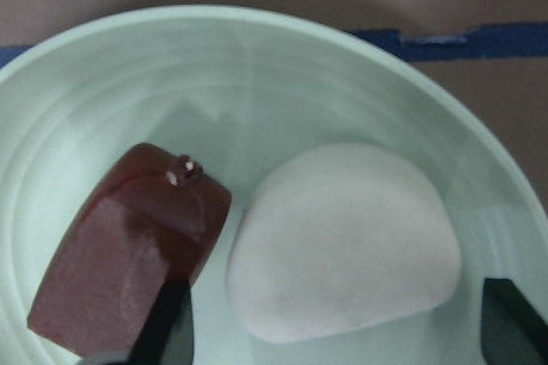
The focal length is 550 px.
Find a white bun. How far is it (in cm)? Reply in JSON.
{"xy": [343, 241], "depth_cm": 16.6}
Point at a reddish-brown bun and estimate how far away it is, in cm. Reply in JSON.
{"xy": [125, 263], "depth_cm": 14.4}
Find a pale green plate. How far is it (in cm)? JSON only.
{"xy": [264, 73], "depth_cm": 16.0}
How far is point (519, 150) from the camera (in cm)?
16.7
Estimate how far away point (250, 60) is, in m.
0.157
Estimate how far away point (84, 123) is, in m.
0.174
